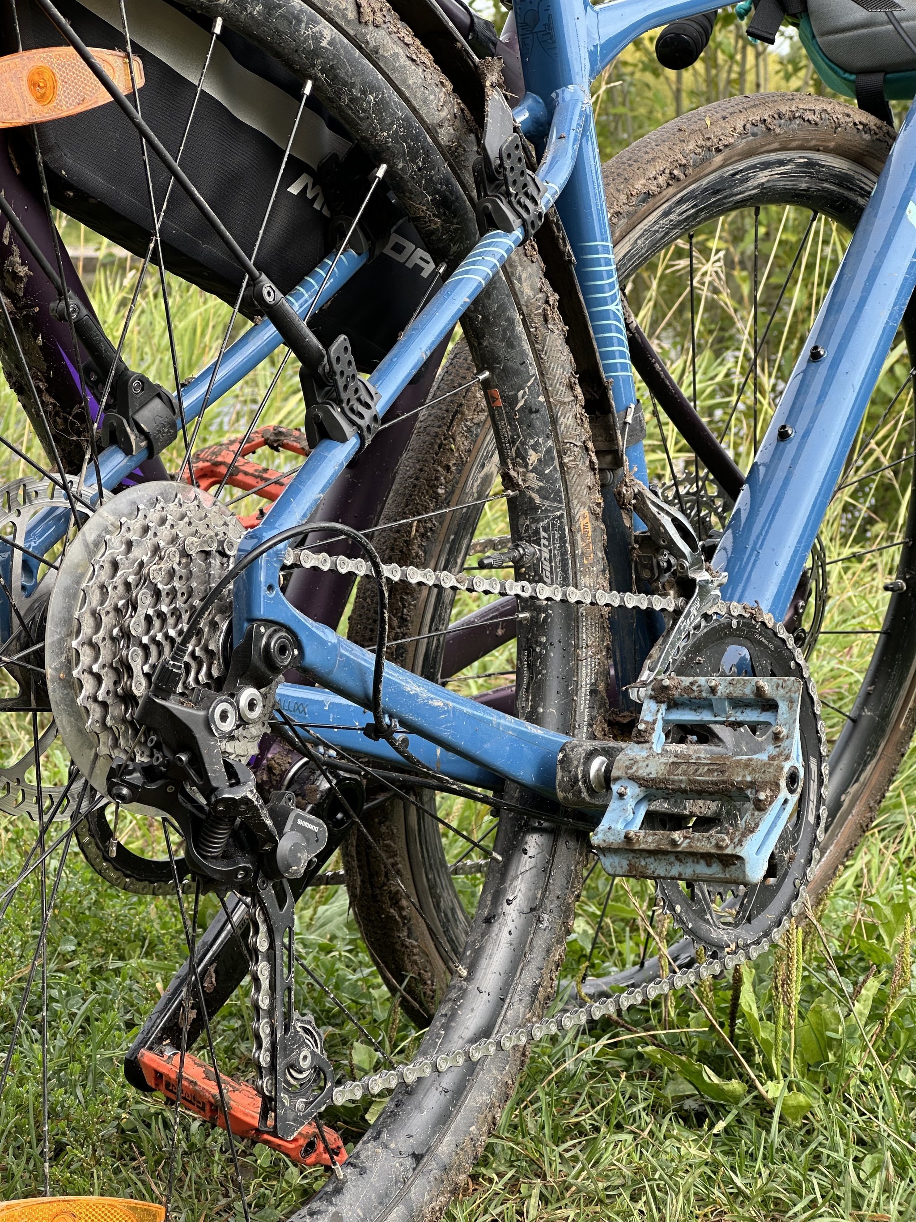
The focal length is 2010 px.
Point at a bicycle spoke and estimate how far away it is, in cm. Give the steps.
Position in the image: (43, 951)
Edge pixels: (36, 713), (47, 1193)
Apparent size = sqrt((47 - 36)**2 + (1193 - 713)**2) = 480 px
Actual size ~ 22.2 cm
Depth = focal length * actual size / apparent size = 2010 * 22.2 / 480 = 93.0 cm
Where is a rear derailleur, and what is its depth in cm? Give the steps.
Position in the image: (243, 854)
Edge pixels: (247, 631), (302, 1126)
Apparent size = sqrt((302 - 247)**2 + (1126 - 631)**2) = 498 px
Actual size ~ 21.5 cm
Depth = focal length * actual size / apparent size = 2010 * 21.5 / 498 = 86.8 cm
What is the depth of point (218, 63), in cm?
98.0
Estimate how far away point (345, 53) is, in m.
0.897
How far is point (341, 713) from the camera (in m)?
0.934
